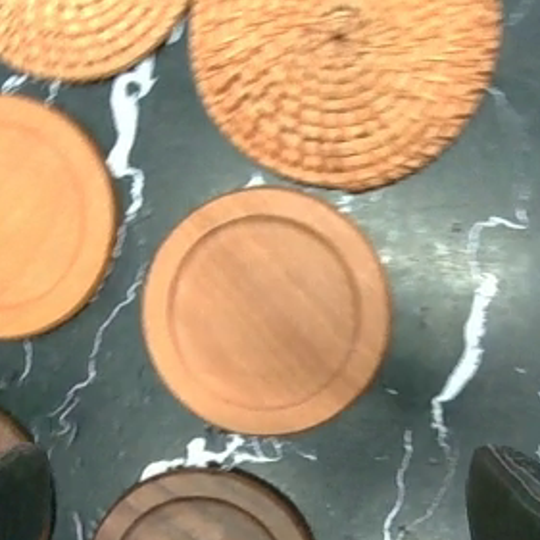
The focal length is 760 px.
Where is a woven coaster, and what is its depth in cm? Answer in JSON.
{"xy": [344, 27], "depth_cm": 26.1}
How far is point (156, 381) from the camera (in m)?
0.286
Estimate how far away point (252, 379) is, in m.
0.275
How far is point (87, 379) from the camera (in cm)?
28.8
